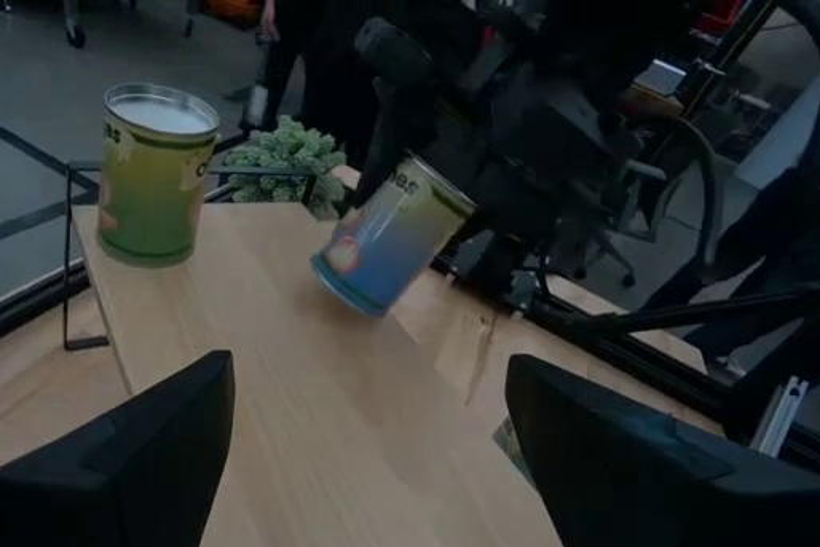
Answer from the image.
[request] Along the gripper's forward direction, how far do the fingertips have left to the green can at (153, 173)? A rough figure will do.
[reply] About 22 centimeters
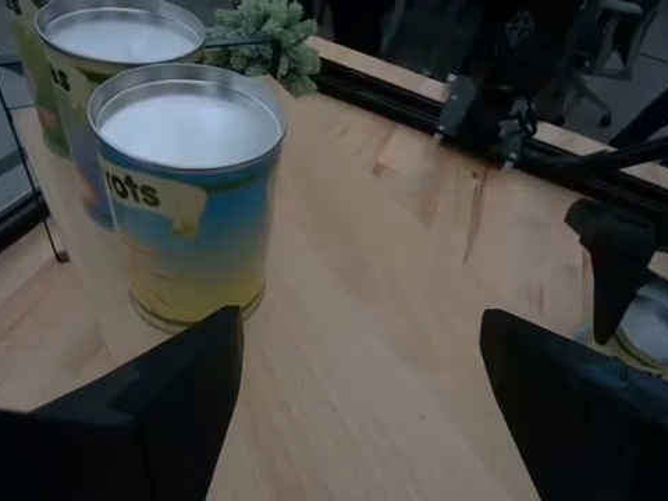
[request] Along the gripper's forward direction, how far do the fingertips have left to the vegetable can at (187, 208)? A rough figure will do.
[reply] About 6 centimeters
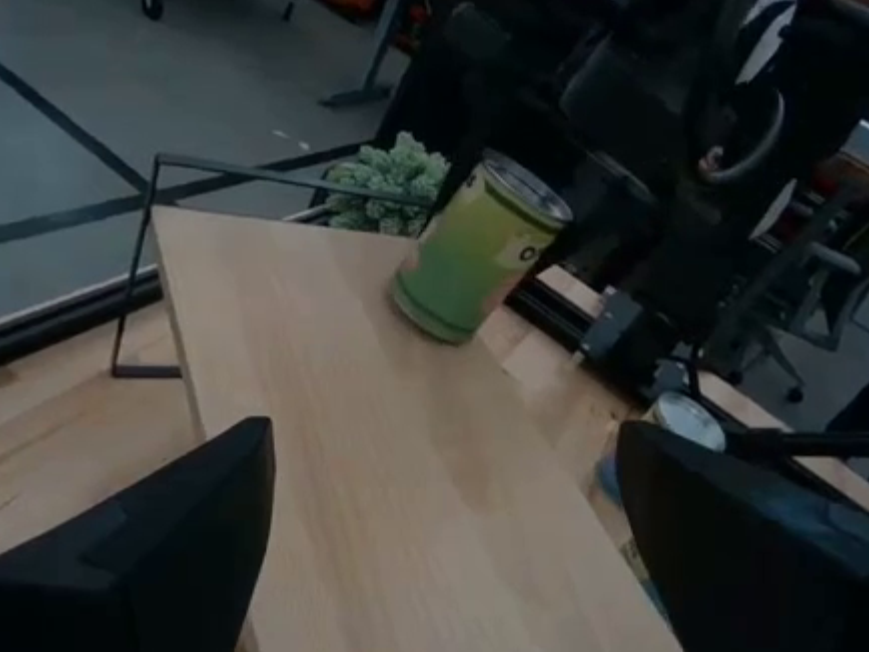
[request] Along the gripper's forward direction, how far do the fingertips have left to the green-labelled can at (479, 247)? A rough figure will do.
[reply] About 28 centimeters
